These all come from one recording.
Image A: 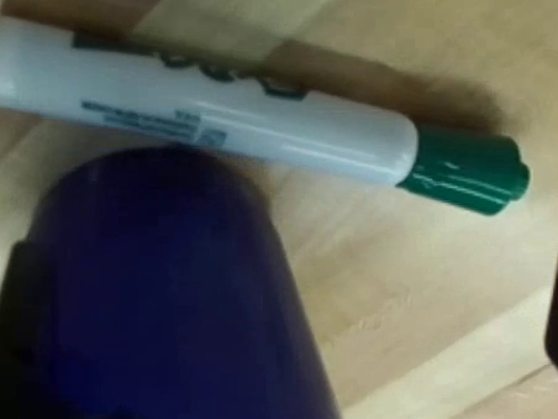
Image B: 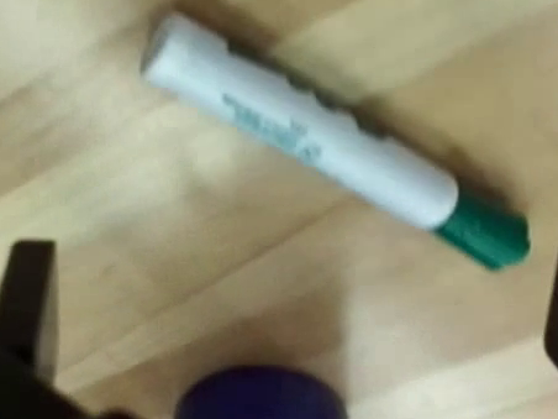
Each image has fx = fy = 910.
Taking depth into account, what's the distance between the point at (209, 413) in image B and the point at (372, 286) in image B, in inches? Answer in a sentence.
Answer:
Between the point at (209, 413) in image B and the point at (372, 286) in image B, the distance is 2.6 inches.
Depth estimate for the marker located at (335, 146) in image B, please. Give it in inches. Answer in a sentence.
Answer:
Relative to the camera, the marker located at (335, 146) in image B sits at a depth of 9.6 inches.
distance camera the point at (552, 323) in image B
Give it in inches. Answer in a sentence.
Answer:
The z-distance from the camera to the point at (552, 323) in image B is 6.8 inches.
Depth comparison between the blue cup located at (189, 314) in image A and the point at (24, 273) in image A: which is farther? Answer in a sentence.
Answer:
Out of the blue cup located at (189, 314) in image A and the point at (24, 273) in image A, the one further from the camera is the blue cup located at (189, 314) in image A.
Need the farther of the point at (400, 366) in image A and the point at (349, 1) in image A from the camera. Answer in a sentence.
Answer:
Between the point at (400, 366) in image A and the point at (349, 1) in image A, the more distant from the lens is the point at (400, 366) in image A.
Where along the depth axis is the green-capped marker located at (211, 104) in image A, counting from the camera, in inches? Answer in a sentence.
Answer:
Looking through the camera, the green-capped marker located at (211, 104) in image A is about 7.3 inches away.
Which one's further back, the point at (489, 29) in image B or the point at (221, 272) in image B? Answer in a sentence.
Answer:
Of the two, the point at (489, 29) in image B and the point at (221, 272) in image B, the farther is the point at (221, 272) in image B.
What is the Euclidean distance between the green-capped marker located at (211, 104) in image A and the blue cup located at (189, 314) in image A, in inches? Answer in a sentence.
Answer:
A string stretched from the green-capped marker located at (211, 104) in image A to the blue cup located at (189, 314) in image A would measure 1.8 inches.
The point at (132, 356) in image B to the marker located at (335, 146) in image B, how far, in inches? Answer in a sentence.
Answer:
The direct distance between the point at (132, 356) in image B and the marker located at (335, 146) in image B works out to 4.4 inches.
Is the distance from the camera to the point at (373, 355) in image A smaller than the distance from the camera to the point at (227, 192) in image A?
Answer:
No.
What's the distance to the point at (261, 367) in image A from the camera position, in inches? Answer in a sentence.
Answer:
Measured from the camera, the point at (261, 367) in image A is 6.3 inches away.
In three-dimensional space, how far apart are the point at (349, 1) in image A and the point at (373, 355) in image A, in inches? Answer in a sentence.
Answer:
The point at (349, 1) in image A and the point at (373, 355) in image A sit about 4.5 inches from each other.
